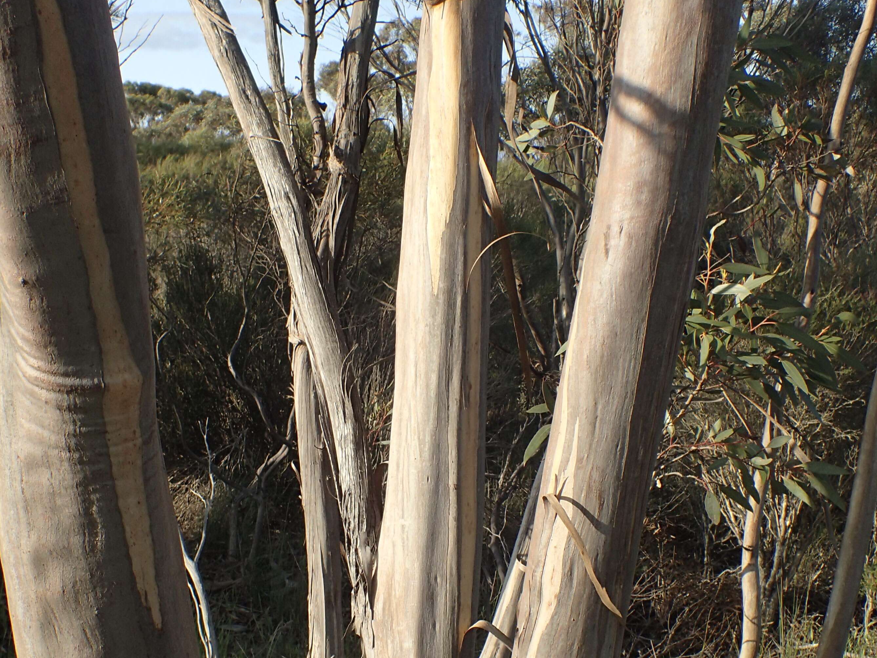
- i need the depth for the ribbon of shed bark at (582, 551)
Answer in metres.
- 0.799 metres
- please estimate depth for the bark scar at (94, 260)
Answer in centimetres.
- 65.9 centimetres
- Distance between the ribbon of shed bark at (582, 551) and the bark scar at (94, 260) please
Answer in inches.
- 14.8 inches
